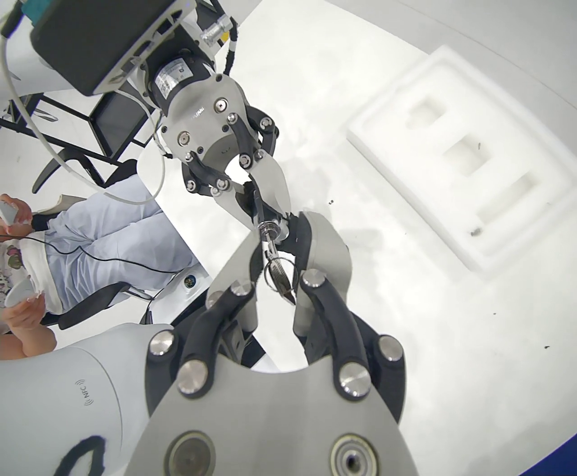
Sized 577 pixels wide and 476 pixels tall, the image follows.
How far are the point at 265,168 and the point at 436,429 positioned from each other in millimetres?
472

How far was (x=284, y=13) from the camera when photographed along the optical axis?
46.2cm

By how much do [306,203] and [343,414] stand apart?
0.375m

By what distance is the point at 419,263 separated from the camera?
341 mm

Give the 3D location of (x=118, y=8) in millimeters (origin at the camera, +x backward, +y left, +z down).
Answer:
(-75, 64, -86)

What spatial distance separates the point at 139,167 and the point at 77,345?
1.427 ft

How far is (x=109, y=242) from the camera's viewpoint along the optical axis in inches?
25.06

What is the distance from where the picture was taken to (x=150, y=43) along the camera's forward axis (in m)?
0.097

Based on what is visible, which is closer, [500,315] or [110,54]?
[110,54]

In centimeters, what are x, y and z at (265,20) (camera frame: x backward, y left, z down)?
(-47.8, 3.7, -49.0)

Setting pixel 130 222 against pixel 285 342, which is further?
pixel 130 222

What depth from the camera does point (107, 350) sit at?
343mm

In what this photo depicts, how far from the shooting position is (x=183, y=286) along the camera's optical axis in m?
0.777

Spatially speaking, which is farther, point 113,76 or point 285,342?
point 285,342

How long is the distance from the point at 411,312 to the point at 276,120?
43.9 cm

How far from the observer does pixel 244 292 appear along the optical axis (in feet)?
0.280

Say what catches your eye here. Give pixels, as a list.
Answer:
- small ringed metal key [277,270]

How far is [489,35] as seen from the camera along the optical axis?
2.706 feet
